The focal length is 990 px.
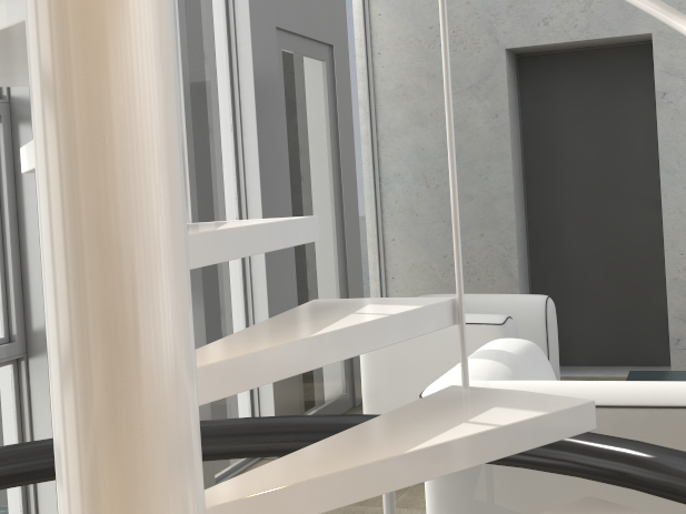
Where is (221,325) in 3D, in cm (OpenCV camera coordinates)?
(-55, 31, 451)

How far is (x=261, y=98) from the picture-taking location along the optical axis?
15.4ft

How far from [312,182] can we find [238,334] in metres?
3.56

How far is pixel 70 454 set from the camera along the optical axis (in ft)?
4.34

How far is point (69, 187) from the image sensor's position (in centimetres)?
129

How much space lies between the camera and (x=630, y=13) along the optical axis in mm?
5909

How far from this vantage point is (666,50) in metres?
5.86

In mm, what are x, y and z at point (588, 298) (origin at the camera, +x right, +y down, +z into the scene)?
(1621, 270, 6494)

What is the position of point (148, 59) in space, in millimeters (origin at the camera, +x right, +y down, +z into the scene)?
(-258, -263, 1303)

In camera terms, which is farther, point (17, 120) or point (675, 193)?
point (675, 193)

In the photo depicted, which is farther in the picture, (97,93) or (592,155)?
(592,155)

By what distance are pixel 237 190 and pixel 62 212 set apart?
3.40 m

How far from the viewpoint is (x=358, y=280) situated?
5.89 m

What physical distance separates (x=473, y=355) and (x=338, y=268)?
255 cm

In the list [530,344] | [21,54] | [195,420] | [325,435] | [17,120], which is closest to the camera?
[195,420]

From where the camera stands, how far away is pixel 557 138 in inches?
255

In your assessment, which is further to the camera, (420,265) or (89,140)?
(420,265)

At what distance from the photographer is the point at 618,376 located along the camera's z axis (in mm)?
6128

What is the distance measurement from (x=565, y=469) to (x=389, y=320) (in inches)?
21.1

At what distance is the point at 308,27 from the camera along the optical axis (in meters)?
5.29

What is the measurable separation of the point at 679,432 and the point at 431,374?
5.86 ft

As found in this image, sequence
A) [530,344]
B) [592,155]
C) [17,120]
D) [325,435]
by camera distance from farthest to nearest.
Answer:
[592,155] > [530,344] > [17,120] > [325,435]

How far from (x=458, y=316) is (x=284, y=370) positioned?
2.04 ft
